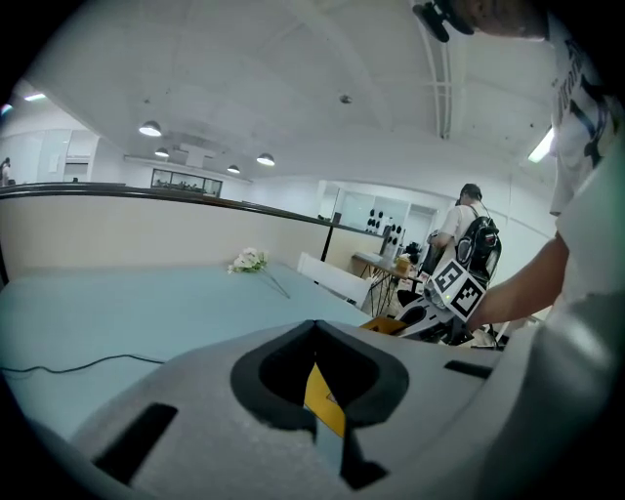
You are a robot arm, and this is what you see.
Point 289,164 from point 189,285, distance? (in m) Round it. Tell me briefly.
4.9 m or so.
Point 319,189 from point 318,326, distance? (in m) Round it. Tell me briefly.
4.4 m or so.
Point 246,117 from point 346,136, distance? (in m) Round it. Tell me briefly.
2.8 m or so.
